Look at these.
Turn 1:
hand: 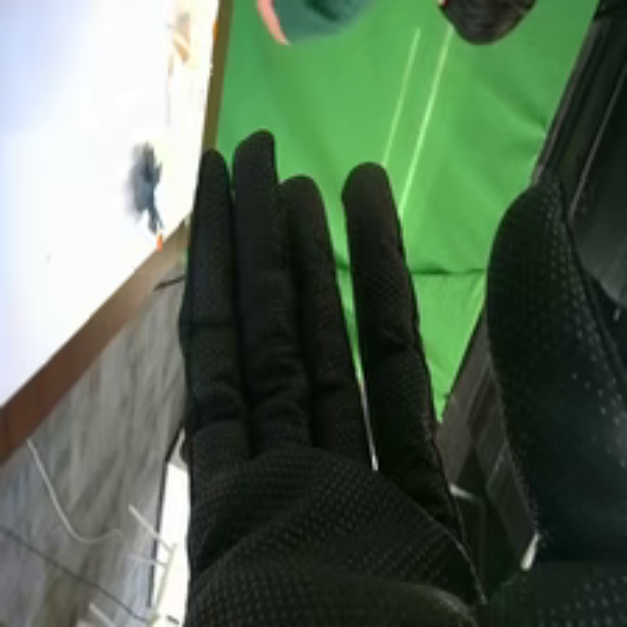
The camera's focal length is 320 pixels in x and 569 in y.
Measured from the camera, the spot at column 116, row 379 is 1.7m away.
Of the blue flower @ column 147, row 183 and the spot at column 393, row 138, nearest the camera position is the blue flower @ column 147, row 183.
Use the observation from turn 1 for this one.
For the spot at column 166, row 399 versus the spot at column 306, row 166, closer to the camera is the spot at column 306, row 166.
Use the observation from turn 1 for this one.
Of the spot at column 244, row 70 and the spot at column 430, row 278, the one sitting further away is the spot at column 430, row 278.
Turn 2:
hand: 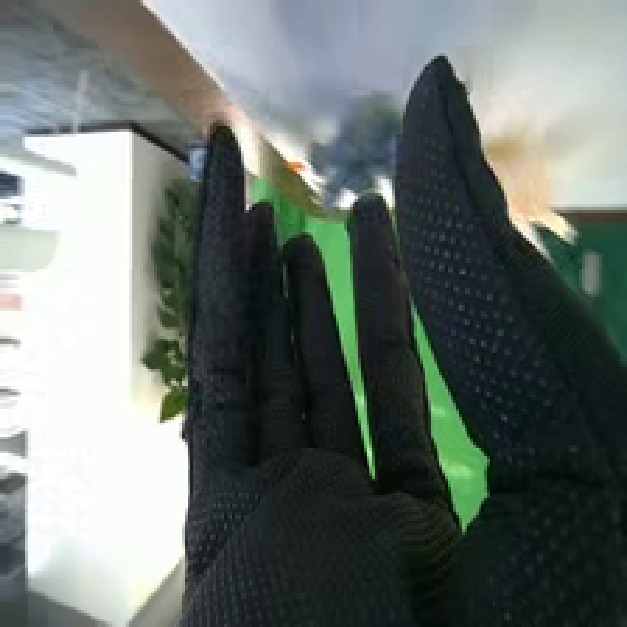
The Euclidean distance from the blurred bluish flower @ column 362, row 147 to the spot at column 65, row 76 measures 2.3m.
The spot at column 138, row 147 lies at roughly 2.4m from the camera.
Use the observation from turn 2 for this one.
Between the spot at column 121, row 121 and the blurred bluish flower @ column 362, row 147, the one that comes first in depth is the blurred bluish flower @ column 362, row 147.
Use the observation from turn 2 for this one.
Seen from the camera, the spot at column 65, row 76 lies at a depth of 1.8m.
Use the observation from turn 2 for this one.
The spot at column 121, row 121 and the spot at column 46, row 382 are 1.3m apart.
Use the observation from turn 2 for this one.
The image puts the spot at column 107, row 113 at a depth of 2.2m.
